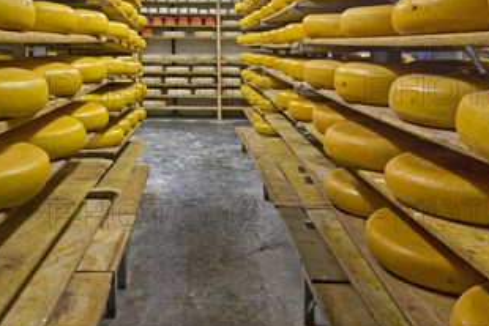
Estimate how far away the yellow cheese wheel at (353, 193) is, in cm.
238.3
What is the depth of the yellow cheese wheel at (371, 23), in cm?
215.8
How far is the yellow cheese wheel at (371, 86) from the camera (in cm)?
220.1
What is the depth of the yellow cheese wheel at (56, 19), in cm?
231.6
